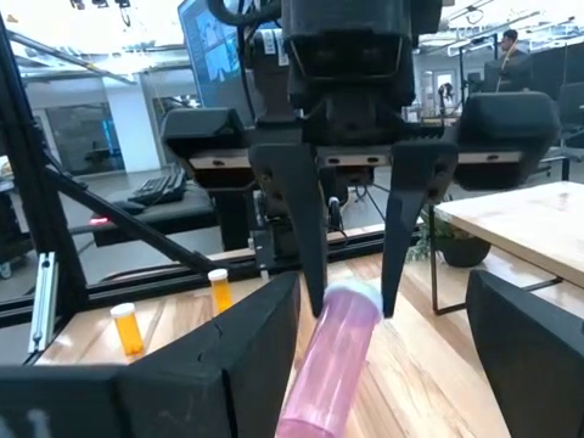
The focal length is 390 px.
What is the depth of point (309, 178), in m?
0.18
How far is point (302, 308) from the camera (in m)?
0.58
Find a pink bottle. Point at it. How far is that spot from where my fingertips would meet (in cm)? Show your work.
Where the fingertips would meet: at (386, 288), depth ≈ 10.9 cm
Pink bottle: at (320, 400), depth ≈ 13.1 cm
Ahead = object depth - fingertip depth = 13.1 - 10.9 = 2.2 cm
Right of the fingertips ≈ -2.0 cm
Down from the fingertips ≈ 4.1 cm
Total distance = sqrt(ahead^2 + right^2 + down^2) = sqrt(2.2^2 + (-2.0)^2 + 4.1^2) = 5.1 cm
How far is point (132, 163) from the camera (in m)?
4.57
